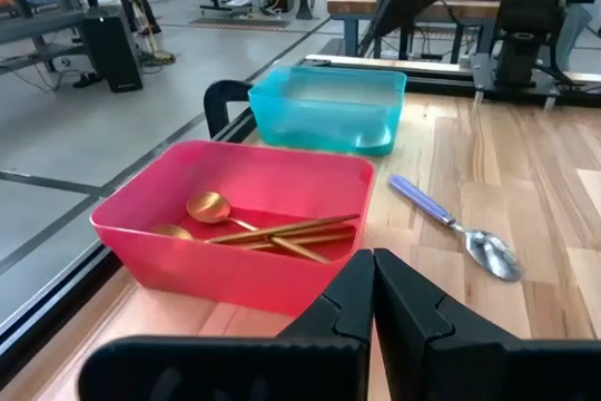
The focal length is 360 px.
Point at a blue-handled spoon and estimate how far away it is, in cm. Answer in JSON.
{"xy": [490, 251], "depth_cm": 30.5}
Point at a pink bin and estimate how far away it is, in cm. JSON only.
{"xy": [285, 187], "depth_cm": 33.5}
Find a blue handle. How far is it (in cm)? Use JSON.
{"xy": [401, 184], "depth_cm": 37.7}
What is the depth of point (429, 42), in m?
3.291
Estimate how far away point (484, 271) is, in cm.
29.2
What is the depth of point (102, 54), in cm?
287.5
